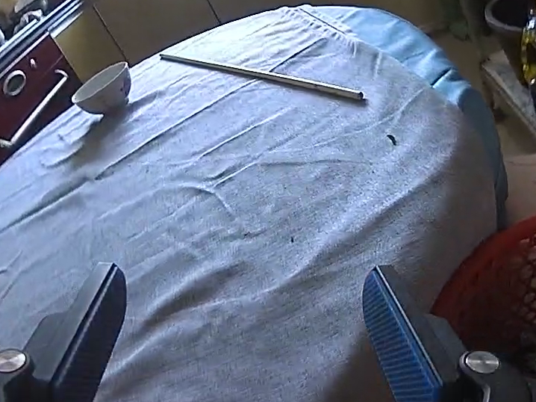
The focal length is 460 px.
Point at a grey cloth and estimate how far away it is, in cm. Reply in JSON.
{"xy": [246, 207], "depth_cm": 40.1}
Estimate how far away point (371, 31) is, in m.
0.559
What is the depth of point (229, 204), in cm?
41.5
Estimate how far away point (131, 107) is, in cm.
74.7
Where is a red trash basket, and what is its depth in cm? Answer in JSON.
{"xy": [503, 291], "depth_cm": 30.3}
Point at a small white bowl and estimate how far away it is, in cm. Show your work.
Pixel: (105, 92)
Edges: (77, 105), (131, 79)
Size in pixels = √((131 − 77)² + (105 − 79)²) = 60 px
Real size ≈ 10.2 cm
Depth = focal length × real size ÷ size in pixels = 460 × 10.2 ÷ 60 = 78.2 cm
